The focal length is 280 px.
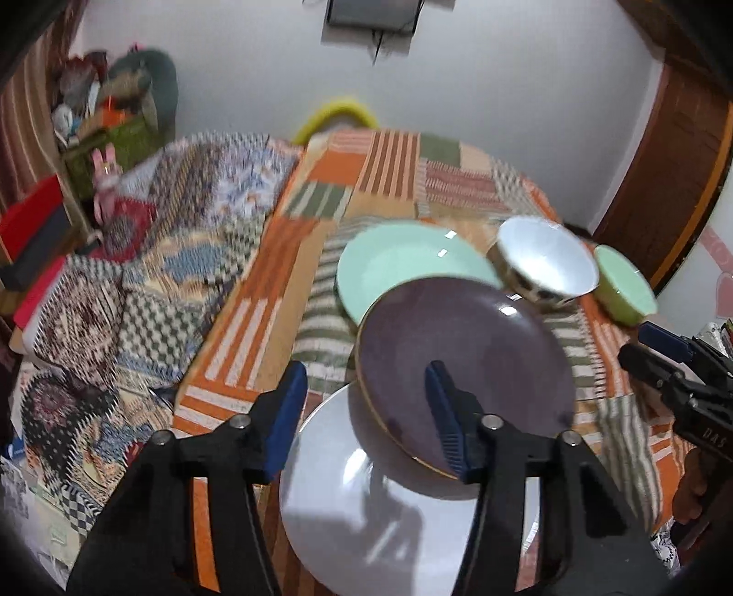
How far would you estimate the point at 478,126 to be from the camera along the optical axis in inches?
49.91

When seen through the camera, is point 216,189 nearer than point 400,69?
Yes

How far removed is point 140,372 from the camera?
31.4 centimetres

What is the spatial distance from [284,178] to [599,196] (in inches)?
94.58

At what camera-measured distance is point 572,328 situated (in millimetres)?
260

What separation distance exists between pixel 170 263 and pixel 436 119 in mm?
1394

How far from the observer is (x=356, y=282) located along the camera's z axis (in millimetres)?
276

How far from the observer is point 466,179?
0.601 m

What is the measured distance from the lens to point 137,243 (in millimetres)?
485

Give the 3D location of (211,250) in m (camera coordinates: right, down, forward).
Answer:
(-0.301, -0.089, 0.480)

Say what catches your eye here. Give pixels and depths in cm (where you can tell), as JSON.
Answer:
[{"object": "white plate", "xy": [366, 518], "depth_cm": 15.0}, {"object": "mint green plate", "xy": [403, 271], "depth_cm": 30.8}, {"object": "dark purple plate", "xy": [462, 349], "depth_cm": 21.9}, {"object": "wooden door", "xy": [678, 174]}, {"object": "white bowl", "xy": [545, 262], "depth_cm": 33.5}, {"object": "green bowl", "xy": [623, 284]}]

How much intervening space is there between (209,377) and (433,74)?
4.942 ft

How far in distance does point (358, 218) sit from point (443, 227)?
0.432 feet

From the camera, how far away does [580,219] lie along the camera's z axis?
180.0 cm

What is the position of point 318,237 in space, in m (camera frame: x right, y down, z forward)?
(-0.065, -0.077, 0.364)

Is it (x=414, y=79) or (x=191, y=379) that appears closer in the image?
(x=191, y=379)

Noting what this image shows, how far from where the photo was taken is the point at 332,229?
1.270 ft

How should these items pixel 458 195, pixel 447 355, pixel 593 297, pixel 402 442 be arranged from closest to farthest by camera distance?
pixel 402 442
pixel 447 355
pixel 593 297
pixel 458 195
